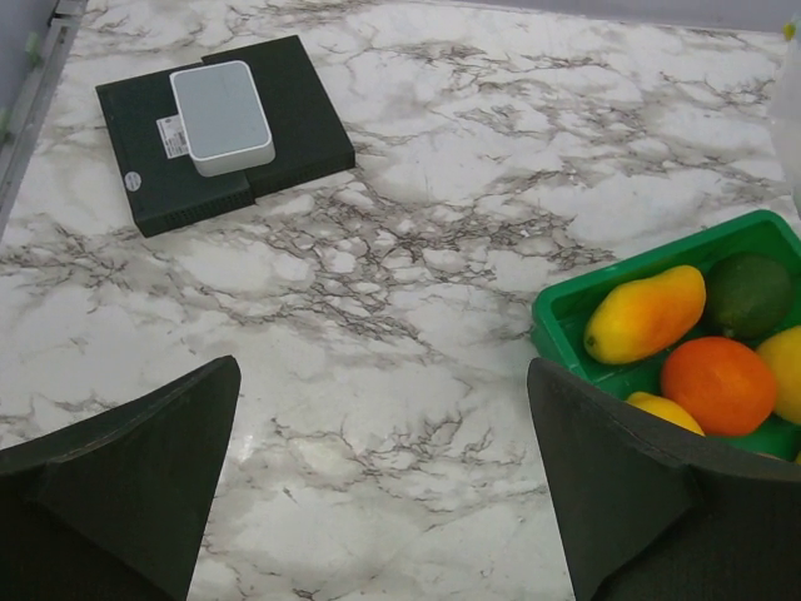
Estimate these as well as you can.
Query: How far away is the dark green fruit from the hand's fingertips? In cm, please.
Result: About 37.2 centimetres.
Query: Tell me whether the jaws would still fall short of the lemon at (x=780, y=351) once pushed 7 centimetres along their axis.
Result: Yes.
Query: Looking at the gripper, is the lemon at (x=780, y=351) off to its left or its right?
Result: Right.
